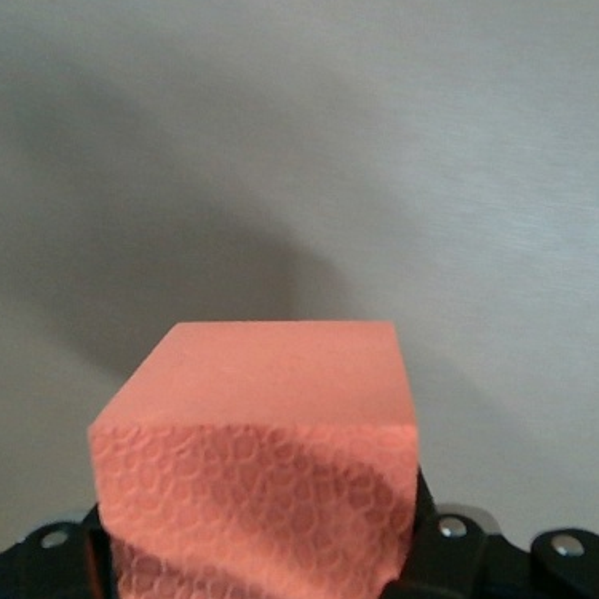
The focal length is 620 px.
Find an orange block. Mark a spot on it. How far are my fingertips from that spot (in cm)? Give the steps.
Where the fingertips would meet: at (276, 465), depth ≈ 16.4 cm
Orange block: at (254, 452), depth ≈ 10.5 cm
Forward = object depth - fingertip depth = 10.5 - 16.4 = -5.9 cm
Right of the fingertips ≈ 0.0 cm
Down from the fingertips ≈ -2.4 cm
Distance = √(forward² + right² + down²) = √((-5.9)² + 0.0² + (-2.4)²) = 6.4 cm
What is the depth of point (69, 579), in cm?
9.6
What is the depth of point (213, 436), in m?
0.105
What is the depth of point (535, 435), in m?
0.234
